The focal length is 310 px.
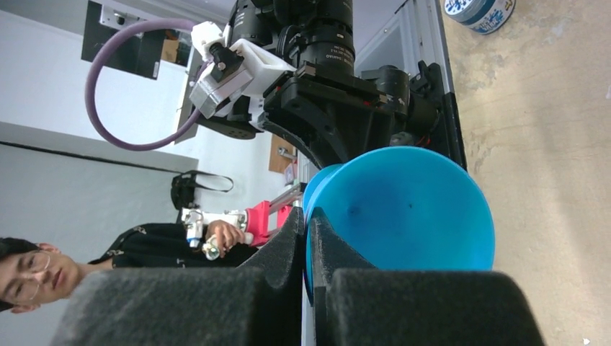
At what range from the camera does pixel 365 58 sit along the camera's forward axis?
2.522 feet

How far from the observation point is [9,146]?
7.308 feet

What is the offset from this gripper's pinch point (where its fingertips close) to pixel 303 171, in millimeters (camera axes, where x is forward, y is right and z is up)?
(812, -22, 34)

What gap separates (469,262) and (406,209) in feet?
0.115

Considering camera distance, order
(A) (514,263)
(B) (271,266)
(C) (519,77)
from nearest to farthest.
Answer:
(B) (271,266)
(A) (514,263)
(C) (519,77)

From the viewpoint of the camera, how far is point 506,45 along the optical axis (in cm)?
43.4

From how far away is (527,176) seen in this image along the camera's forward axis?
37.9cm

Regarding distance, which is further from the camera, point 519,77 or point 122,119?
point 122,119

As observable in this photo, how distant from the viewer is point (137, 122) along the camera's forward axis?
2413 millimetres

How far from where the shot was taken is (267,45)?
29.3cm

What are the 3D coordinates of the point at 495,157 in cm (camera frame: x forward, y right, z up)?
(42.1, 25.0, 2.8)

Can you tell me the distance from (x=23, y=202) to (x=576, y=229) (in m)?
2.963

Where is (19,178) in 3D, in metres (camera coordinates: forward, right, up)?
(2.203, -2.083, -0.002)

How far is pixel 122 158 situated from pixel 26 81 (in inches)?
30.32

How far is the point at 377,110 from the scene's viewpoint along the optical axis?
0.874 feet

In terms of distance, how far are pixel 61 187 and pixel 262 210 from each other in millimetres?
2048

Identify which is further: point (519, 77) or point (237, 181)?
point (237, 181)

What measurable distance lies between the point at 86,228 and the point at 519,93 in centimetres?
274.0

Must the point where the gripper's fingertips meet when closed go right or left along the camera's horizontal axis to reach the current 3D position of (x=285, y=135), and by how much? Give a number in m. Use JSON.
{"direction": "left", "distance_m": 0.022}

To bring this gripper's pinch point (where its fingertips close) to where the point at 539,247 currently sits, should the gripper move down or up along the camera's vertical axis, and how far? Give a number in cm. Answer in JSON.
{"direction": "down", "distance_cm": 6.4}

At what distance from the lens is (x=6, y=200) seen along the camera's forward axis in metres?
2.144

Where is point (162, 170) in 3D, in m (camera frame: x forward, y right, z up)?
(2.617, -1.250, 0.064)

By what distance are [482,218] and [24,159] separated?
9.903 feet

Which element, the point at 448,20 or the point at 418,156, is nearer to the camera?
the point at 418,156

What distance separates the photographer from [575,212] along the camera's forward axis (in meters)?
0.329

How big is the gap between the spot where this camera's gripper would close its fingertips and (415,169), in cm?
5.2

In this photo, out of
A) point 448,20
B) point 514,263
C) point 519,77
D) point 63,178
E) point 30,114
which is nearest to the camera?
point 514,263
